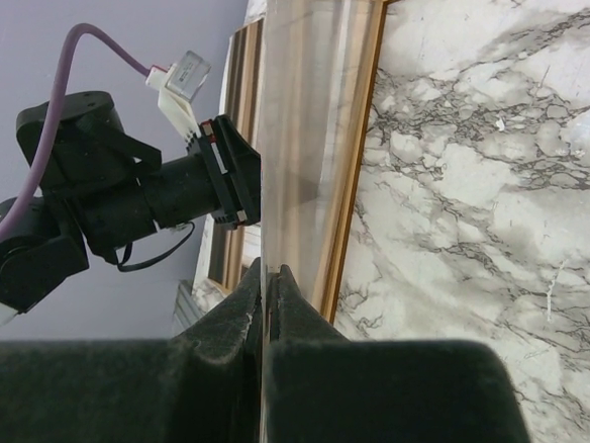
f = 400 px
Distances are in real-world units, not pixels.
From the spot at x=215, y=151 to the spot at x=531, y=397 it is 295 mm.
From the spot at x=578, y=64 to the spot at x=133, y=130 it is 590 mm.
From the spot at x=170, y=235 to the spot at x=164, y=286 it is 111 mm.
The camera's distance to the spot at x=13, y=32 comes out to 518 mm.
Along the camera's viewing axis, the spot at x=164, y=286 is 775 mm out.
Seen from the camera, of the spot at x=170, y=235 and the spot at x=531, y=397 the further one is the spot at x=170, y=235.
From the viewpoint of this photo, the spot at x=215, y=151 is 341 mm away.
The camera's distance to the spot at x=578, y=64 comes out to 240 mm.
